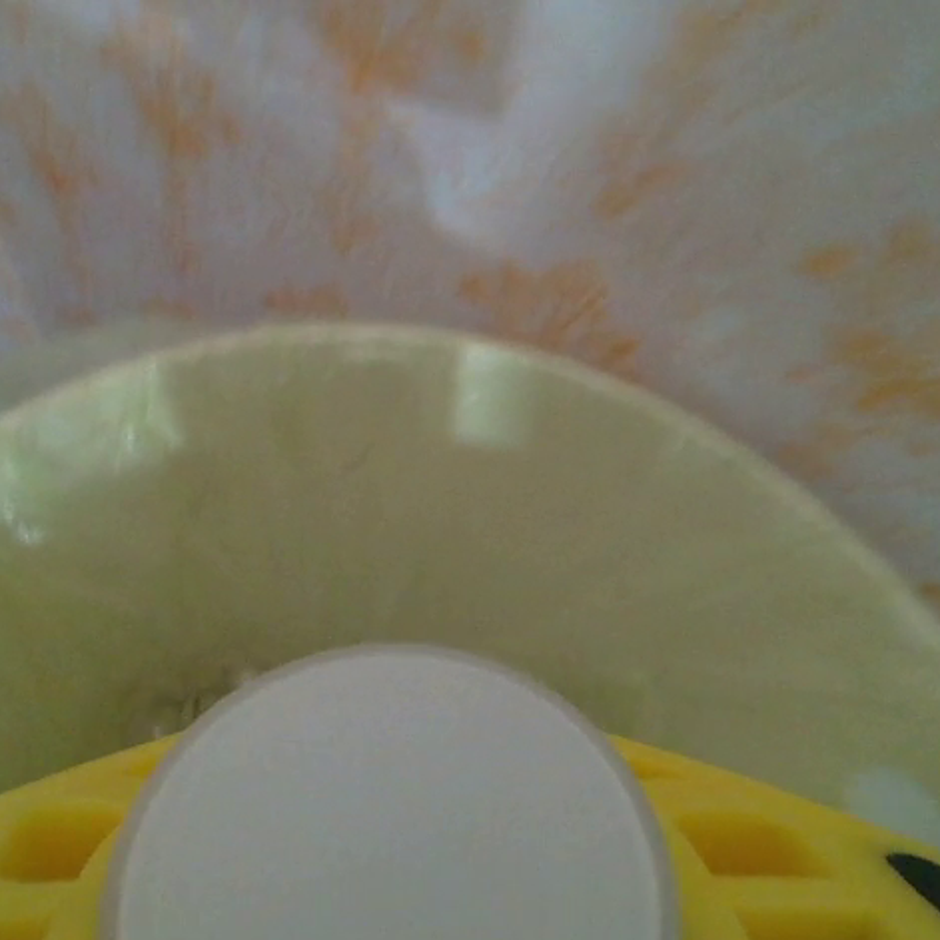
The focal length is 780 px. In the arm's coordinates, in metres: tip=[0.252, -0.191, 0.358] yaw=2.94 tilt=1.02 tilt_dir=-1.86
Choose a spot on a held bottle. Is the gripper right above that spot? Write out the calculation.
Held bottle: pixel (392, 799)
Going straight down, the gripper lands at: (406, 765)
Gap right in the image ≈ -0.006 m
Gap up in the image ≈ -0.010 m
Image right, in the arm's axes = (cos(yaw), sin(yaw)) = (cos(2.94), sin(2.94)) = (-0.980, 0.200)
Image up, in the arm's axes = (-sin(yaw), cos(yaw)) = (-0.200, -0.980)
Move = gap right · image right + gap up · image up = -0.006 · (-0.980, 0.200) + (-0.010) · (-0.200, -0.980) = (0.008, 0.009) m
New position = tip + move = (0.252, -0.191) + (0.008, 0.009) = (0.260, -0.182) m
Length of the move = √(0.008² + 0.009²) = 0.012 m
Lined up (within 0.02 m)? 0.012 < 0.02, so yes
